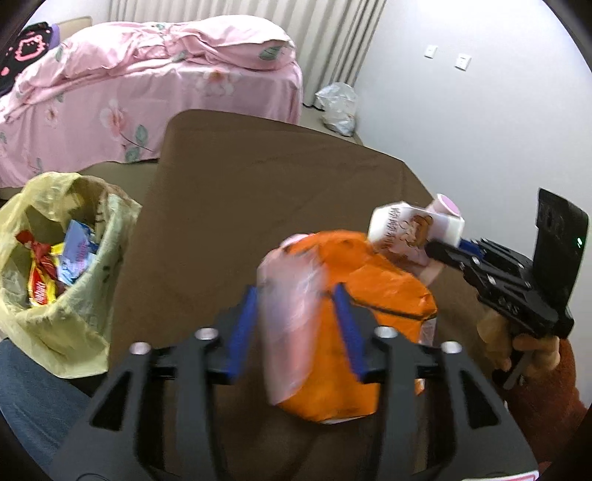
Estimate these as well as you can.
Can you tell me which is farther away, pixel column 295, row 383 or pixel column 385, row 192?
I think pixel column 385, row 192.
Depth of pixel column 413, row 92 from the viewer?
100.4 centimeters from the camera.
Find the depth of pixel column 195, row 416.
4.0 centimeters from the camera.
